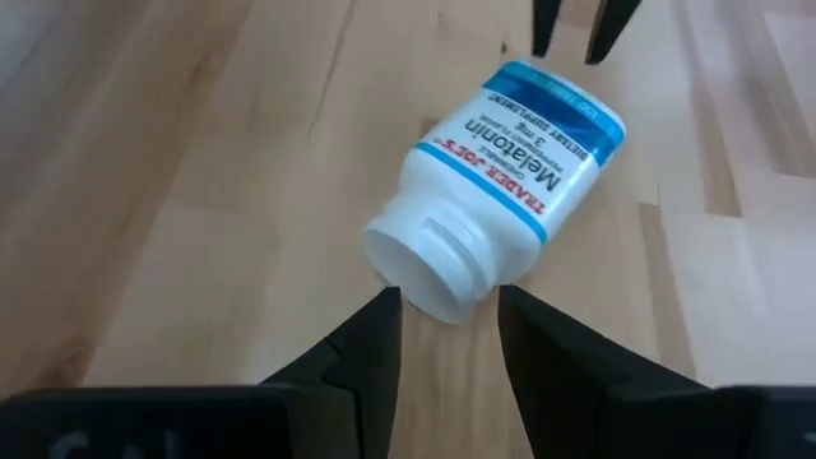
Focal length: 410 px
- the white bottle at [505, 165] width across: 0.046 metres
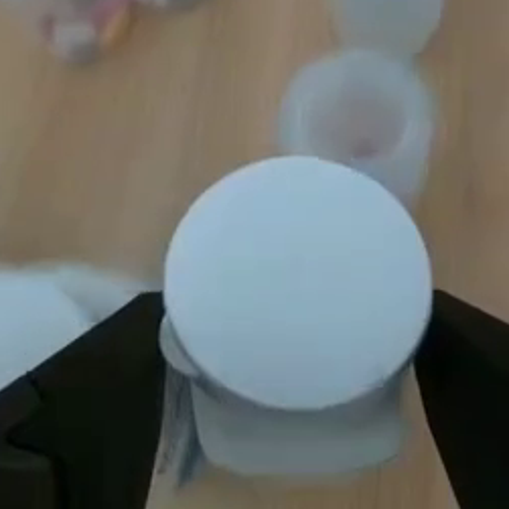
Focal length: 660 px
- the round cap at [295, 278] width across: 0.040 metres
